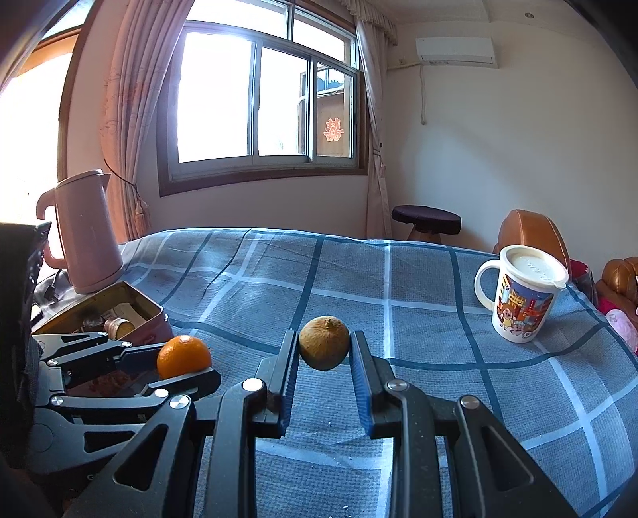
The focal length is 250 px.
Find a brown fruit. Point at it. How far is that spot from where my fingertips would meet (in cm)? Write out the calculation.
Where the fingertips would meet: at (323, 342), depth ~ 12.9 cm
Brown fruit: at (324, 342), depth ~ 10.6 cm
Ahead = object depth - fingertip depth = 10.6 - 12.9 = -2.3 cm
Right of the fingertips ~ 0.0 cm
Down from the fingertips ~ -0.6 cm
Straight-line distance = sqrt(ahead**2 + right**2 + down**2) = sqrt((-2.3)**2 + 0.0**2 + (-0.6)**2) = 2.4 cm
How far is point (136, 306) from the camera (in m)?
0.28
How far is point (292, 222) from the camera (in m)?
1.67
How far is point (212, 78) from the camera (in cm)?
95.2
